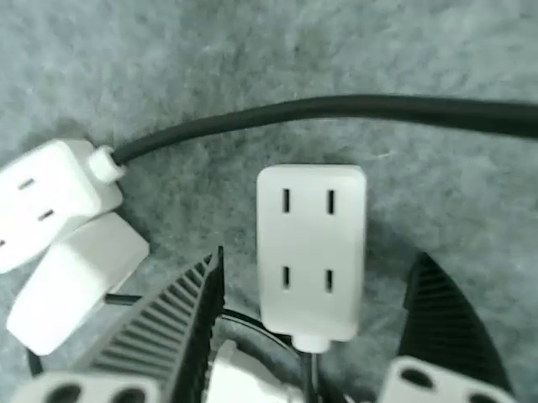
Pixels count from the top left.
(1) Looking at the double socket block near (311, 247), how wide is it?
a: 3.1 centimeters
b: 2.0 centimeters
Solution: a
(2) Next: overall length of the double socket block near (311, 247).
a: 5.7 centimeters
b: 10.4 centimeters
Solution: a
